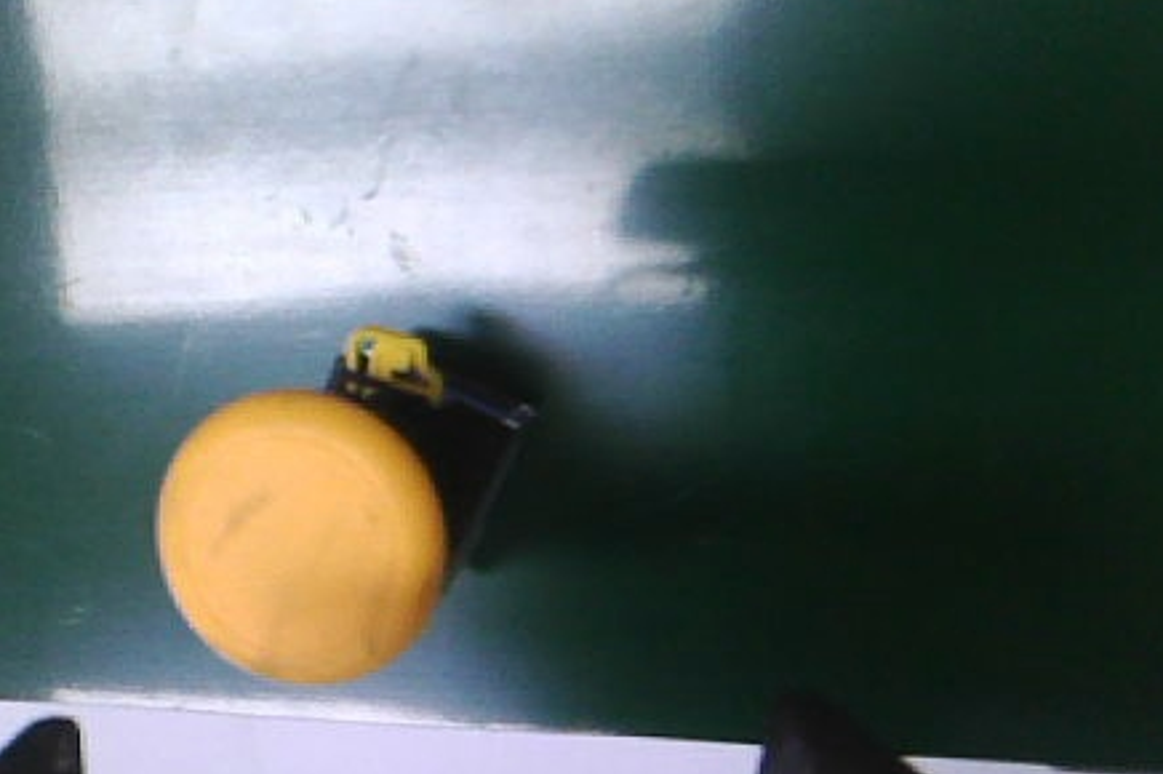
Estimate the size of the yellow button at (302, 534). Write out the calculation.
Real size ≈ 3.4 cm
Endpoints: (302, 391), (302, 681)
Size in pixels = 681 - 391 = 290 px
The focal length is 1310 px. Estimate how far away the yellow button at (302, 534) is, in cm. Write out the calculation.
Depth = focal length * real size / size in pixels = 1310 * 3.4 / 290 = 15.4 cm
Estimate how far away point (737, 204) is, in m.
0.21
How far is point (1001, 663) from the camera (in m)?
0.22
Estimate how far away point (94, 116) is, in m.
0.24
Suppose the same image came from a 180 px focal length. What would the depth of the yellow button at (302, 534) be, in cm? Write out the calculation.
Depth = focal length * real size / size in pixels = 180 * 3.4 / 290 = 2.1 cm
